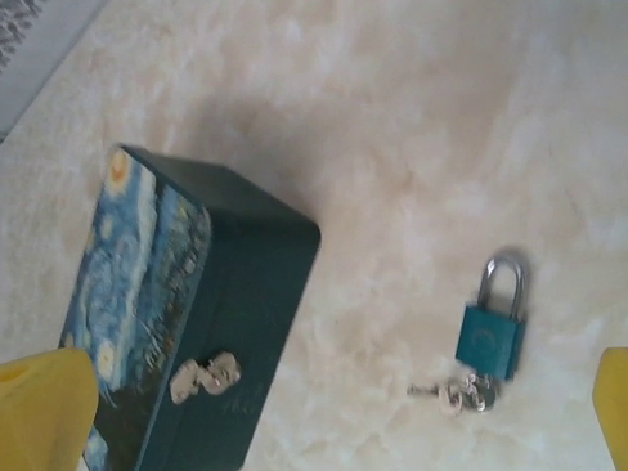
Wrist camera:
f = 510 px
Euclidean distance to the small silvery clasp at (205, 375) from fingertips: 187 mm
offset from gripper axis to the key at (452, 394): right: 48 mm, then down: 107 mm
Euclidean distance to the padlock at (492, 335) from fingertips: 126 mm
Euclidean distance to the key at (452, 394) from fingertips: 147 mm
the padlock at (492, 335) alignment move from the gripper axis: right: 59 mm, then down: 70 mm
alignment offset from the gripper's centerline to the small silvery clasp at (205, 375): left: 70 mm, then down: 126 mm
